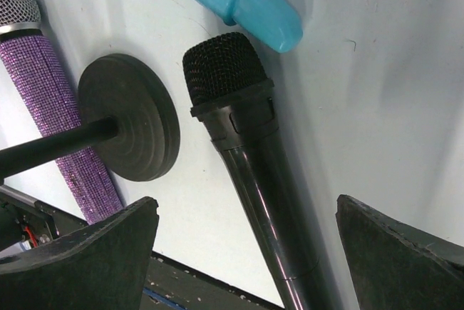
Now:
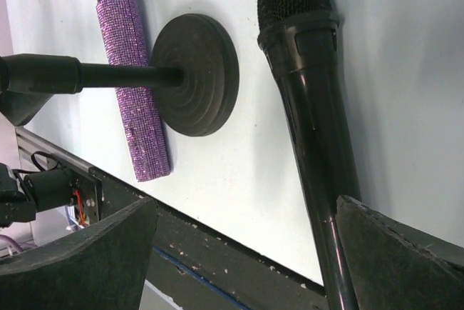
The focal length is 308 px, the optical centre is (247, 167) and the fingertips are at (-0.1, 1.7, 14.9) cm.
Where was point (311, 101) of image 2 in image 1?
[255, 176]
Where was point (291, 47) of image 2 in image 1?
[227, 126]
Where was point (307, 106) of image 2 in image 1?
[252, 181]
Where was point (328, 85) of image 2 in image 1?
[272, 155]
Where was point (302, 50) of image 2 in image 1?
[239, 128]
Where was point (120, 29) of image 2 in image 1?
[35, 77]
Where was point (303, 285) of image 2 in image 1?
out of view
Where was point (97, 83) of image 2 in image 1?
[21, 169]
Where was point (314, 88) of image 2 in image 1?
[257, 163]
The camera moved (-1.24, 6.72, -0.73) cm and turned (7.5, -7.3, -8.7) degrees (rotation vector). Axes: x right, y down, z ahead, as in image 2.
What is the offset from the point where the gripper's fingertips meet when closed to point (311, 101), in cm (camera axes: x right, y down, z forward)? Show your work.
In image 1: (255, 176)
Lens distortion: small
Without the rotation = (255, 176) rotated by (-7.5, 7.3, 8.7) degrees = (290, 221)
Shift in y = 221 - 101 = 120 px
Pixels from centre = 221 - 167 = 54 px
Depth = (focal length * move down - pixels from centre * move ahead) / shift = (308 * 6.72 - 54 * (-0.73)) / 120 = (2069.76 - (-39.42)) / 120 = 2109.18 / 120 = 17.6 cm
Right of the camera = (x - centre x) * depth / focal length = (311 - 247) * 17.6 / 308 = 3.7 cm
Down from the camera = (y - centre y) * depth / focal length = (101 - 167) * 17.6 / 308 = -3.8 cm
From the fingertips = (right, down, depth) - fingertips = (3.7, -3.8, 17.6) - (-0.1, 1.7, 14.9) = (3.8, -5.5, 2.7) cm
If I closed now, would that point be between the fingertips? no
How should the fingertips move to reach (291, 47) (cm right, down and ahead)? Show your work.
In image 1: (227, 126)
Lens distortion: small
Without the rotation = (227, 126) rotated by (-7.5, 7.3, 8.7) degrees = (270, 167)
Shift in y = 167 - 47 = 120 px
Pixels from centre = 167 - 167 = 0 px
Depth = (focal length * move down - pixels from centre * move ahead) / shift = (308 * 6.72 - 0 * (-0.73)) / 120 = (2069.76 - 0) / 120 = 2069.76 / 120 = 17.2 cm
Right of the camera = (x - centre x) * depth / focal length = (291 - 247) * 17.2 / 308 = 2.5 cm
Down from the camera = (y - centre y) * depth / focal length = (47 - 167) * 17.2 / 308 = -6.7 cm
From the fingertips = (right, down, depth) - fingertips = (2.5, -6.7, 17.2) - (-0.1, 1.7, 14.9) = (2.6, -8.4, 2.3) cm
If I closed now, would that point be between the fingertips? no
